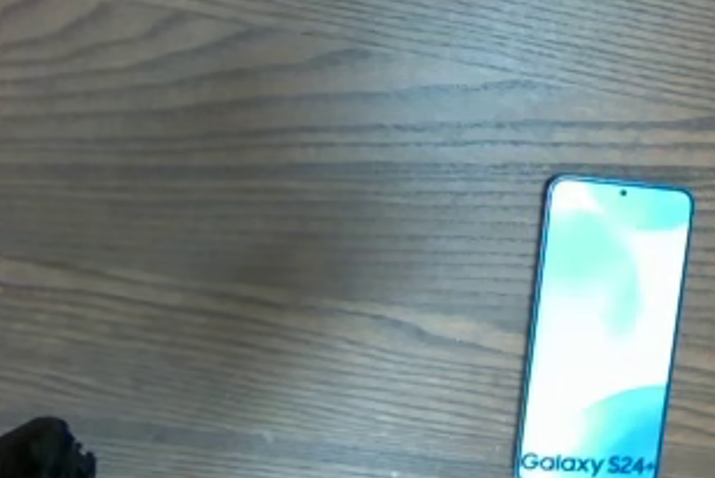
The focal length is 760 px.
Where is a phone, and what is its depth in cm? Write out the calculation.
Pixel: (618, 225)
Edge pixels: (532, 328), (673, 344)
Apparent size = √((673 − 532)² + (344 − 328)²) = 142 px
Physical size ≈ 7.3 cm
Distance from the camera = focal length × physical size ÷ apparent size = 760 × 7.3 ÷ 142 = 39.1 cm
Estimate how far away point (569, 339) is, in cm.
37.7
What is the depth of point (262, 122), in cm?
35.3
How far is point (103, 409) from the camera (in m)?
0.356
